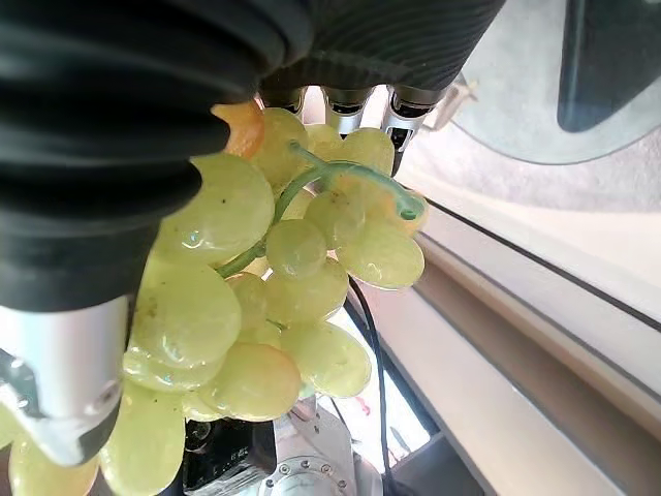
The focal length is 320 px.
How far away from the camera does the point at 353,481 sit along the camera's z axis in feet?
0.64

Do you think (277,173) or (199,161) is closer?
(199,161)

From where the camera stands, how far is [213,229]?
78 millimetres

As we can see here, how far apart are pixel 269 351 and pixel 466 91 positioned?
2.738 feet

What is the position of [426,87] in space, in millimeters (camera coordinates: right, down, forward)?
(37, -59, 108)

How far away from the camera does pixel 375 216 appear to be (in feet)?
0.38

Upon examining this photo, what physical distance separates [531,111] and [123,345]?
0.83 metres

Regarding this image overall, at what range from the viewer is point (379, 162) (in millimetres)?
131

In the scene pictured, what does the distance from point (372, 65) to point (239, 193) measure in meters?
0.05

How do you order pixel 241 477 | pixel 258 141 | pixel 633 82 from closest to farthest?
pixel 258 141 → pixel 241 477 → pixel 633 82

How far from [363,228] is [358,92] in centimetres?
5.7

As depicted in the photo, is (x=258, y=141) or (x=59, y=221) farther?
(x=258, y=141)

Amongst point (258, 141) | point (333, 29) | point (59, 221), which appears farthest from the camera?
point (258, 141)

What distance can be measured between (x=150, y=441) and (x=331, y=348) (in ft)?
0.20

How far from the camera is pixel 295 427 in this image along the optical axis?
7.87 inches

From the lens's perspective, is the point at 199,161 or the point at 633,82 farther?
the point at 633,82

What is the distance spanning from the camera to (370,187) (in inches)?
4.69

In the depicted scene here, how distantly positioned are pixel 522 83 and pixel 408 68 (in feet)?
2.38

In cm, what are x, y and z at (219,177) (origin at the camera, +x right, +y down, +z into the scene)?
(-2.3, -2.1, 7.9)

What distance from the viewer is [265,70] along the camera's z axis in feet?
0.20

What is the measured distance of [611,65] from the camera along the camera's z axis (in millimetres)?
481

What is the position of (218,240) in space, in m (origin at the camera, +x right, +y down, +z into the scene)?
(-0.023, -0.006, 0.080)

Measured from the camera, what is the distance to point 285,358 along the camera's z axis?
0.11m
